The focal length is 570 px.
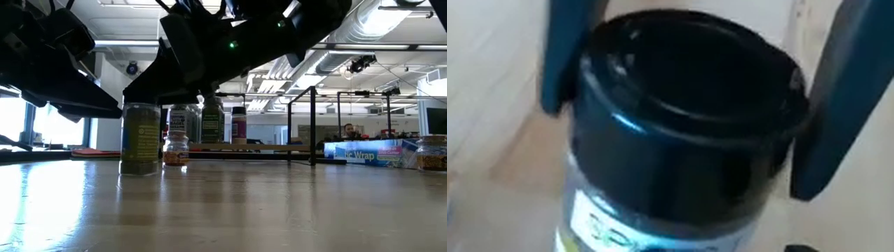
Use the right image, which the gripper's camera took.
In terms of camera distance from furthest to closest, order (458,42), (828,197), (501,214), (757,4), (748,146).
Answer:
(757,4) → (458,42) → (828,197) → (501,214) → (748,146)

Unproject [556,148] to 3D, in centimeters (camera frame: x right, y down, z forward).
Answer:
(-4.8, 1.0, 23.5)

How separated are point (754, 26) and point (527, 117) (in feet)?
0.53

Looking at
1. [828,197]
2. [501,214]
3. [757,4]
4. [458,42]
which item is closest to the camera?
[501,214]

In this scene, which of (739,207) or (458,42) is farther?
(458,42)

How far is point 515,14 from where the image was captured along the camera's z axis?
1.015 ft

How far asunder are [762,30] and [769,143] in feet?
0.86

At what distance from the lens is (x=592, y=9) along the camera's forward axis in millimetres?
110

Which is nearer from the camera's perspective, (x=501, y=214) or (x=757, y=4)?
(x=501, y=214)

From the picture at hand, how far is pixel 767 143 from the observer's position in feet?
0.32

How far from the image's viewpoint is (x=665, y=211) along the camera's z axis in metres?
0.10

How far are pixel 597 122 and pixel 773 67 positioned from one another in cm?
3.7

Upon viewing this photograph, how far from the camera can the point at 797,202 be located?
9.33 inches

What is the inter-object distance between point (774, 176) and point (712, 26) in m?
0.03

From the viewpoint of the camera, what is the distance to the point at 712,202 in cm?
10.1

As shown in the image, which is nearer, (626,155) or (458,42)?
(626,155)

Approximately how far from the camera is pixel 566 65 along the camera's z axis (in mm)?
107

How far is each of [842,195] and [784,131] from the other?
0.16 meters

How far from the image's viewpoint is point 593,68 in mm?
100

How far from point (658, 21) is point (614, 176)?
3.4cm

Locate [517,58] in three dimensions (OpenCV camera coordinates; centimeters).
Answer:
(-7.5, -3.3, 27.8)

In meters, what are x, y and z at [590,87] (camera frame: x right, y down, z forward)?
(-0.014, -0.006, 0.098)

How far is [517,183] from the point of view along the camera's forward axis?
8.49 inches
